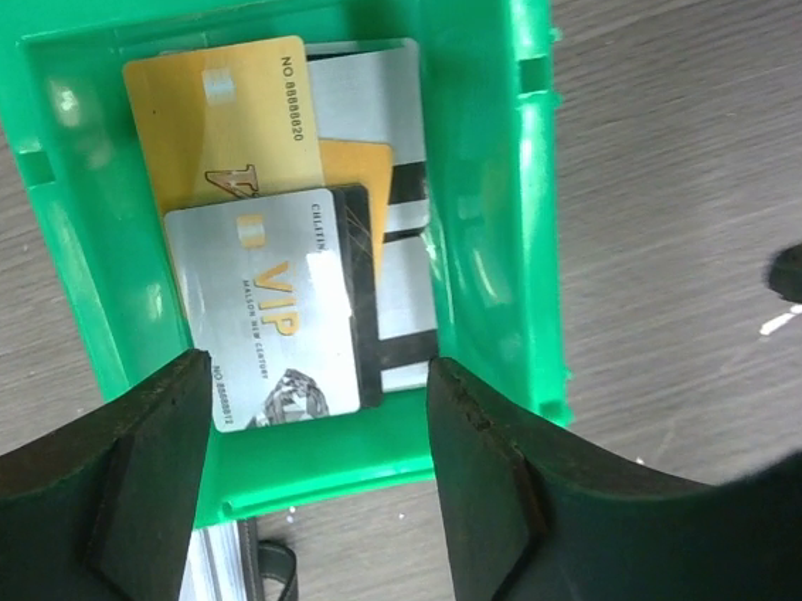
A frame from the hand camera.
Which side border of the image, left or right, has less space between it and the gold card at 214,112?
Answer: Left
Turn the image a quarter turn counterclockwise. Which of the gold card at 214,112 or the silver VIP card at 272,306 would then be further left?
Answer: The gold card
